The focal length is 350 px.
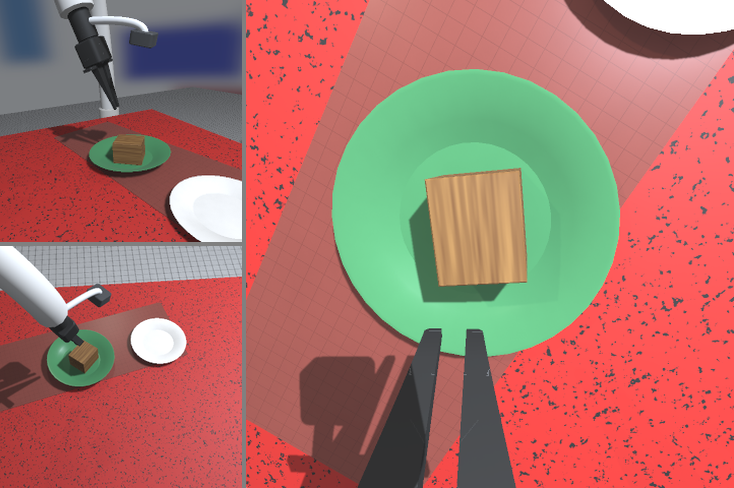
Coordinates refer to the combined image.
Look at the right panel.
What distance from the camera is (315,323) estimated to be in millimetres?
294

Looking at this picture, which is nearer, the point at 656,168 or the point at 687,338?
the point at 656,168

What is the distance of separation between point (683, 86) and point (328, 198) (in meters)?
0.255

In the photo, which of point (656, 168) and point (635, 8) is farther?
point (656, 168)

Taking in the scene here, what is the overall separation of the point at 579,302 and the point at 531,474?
0.175 m

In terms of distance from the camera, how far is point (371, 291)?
0.258 meters

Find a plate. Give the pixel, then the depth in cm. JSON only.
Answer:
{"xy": [465, 141], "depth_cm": 24.2}

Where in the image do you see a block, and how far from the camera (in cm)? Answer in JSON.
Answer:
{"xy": [478, 228], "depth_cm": 20.4}

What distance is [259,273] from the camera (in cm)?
28.8

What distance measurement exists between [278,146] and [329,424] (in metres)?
0.242

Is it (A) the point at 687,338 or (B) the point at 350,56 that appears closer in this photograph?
(B) the point at 350,56

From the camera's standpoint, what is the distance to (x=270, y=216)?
0.904 feet

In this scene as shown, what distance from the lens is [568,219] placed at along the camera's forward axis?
0.795 feet

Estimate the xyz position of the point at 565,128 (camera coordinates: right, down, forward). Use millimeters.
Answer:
(46, -71, 219)

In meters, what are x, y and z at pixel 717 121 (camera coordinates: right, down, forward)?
(0.144, -0.078, 0.228)

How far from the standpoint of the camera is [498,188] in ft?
0.647

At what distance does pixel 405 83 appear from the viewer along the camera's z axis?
24.1 cm

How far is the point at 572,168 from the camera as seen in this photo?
0.229m

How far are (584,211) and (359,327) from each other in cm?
20.0
